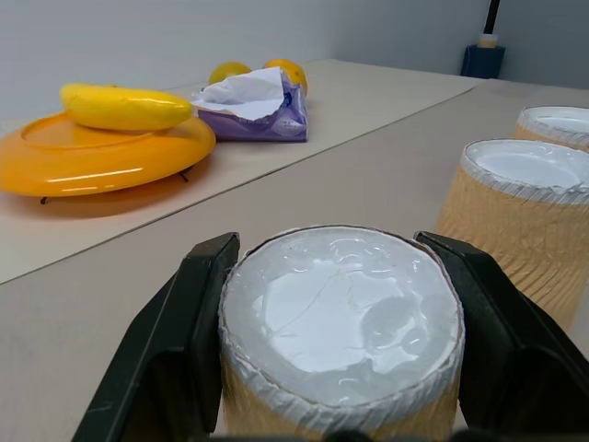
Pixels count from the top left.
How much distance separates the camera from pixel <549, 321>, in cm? The depth is 6.1 centimetres.
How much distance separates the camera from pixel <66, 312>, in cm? The depth is 18.7 centimetres.
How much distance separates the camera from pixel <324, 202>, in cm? The depth is 28.1 centimetres.
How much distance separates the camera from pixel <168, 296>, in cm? The depth is 6.7 centimetres.
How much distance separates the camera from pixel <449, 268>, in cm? The depth is 7.7 centimetres.
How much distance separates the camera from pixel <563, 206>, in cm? The depth is 11.9 centimetres.
